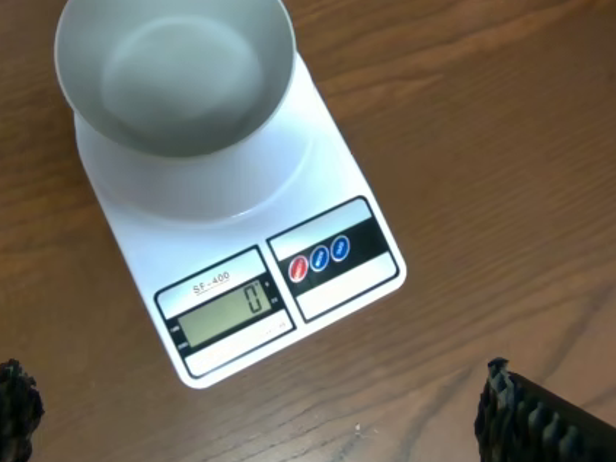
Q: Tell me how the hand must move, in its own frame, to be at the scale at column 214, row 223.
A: Left 1.0 inches / down 1.7 inches / forward 6.8 inches
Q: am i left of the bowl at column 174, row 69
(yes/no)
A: No
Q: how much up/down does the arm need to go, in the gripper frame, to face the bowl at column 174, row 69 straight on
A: Up 1.4 inches
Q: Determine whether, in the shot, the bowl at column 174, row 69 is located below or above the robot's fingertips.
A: Above
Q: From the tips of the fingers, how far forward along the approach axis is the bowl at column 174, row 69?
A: About 8.7 inches
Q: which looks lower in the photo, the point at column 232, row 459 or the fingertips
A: The point at column 232, row 459
